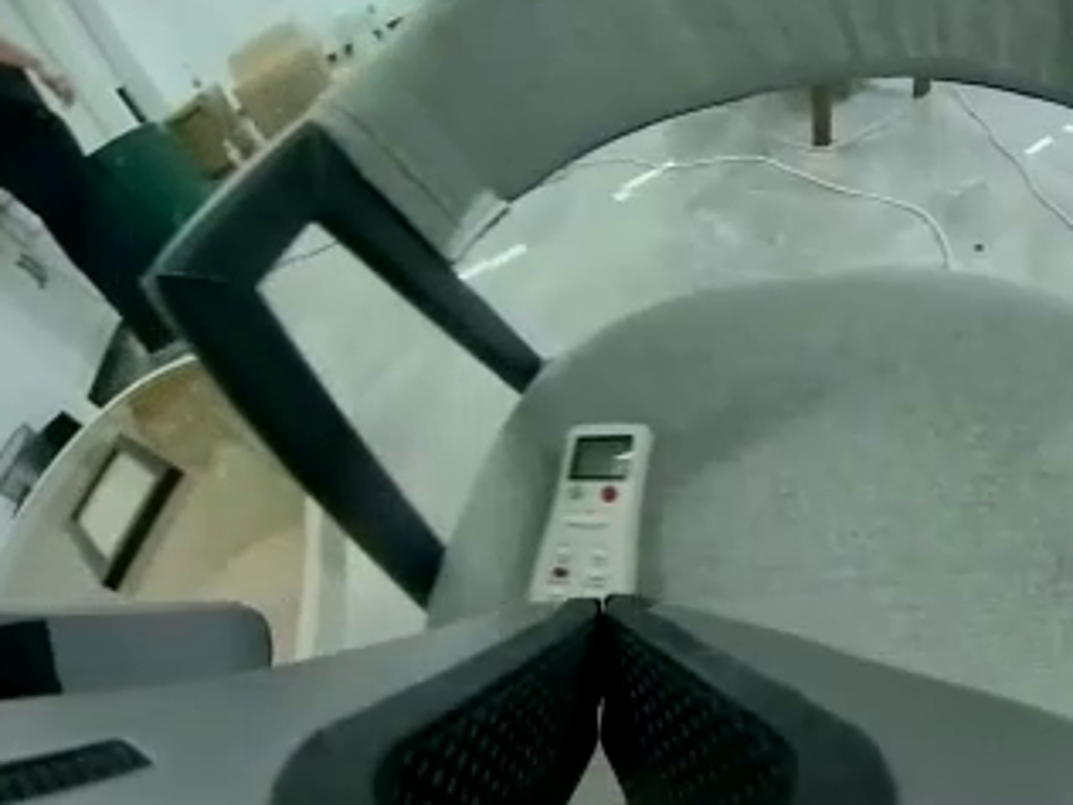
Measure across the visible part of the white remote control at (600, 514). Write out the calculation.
Real size ≈ 4.1 cm
Edges: (550, 508), (638, 519)
Size in the image = sqrt((638 - 550)^2 + (519 - 508)^2) = 89 px
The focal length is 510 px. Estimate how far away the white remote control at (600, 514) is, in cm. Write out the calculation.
Depth = focal length * real size / size in the image = 510 * 4.1 / 89 = 23.5 cm
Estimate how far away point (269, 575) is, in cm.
28.6
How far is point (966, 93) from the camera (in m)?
1.18
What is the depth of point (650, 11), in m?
0.29
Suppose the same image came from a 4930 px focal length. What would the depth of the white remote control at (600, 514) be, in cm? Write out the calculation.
Depth = focal length * real size / size in the image = 4930 * 4.1 / 89 = 227.1 cm
